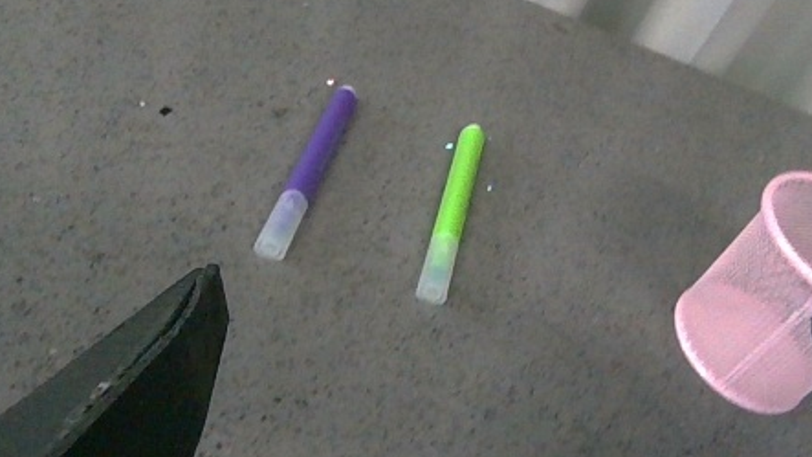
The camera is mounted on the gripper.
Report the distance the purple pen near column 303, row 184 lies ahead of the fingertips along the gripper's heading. It's 9.8 inches.
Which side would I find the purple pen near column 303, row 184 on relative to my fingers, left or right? Left.
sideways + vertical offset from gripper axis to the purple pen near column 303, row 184 The gripper should go 3.3 inches to the left and 5.6 inches down.
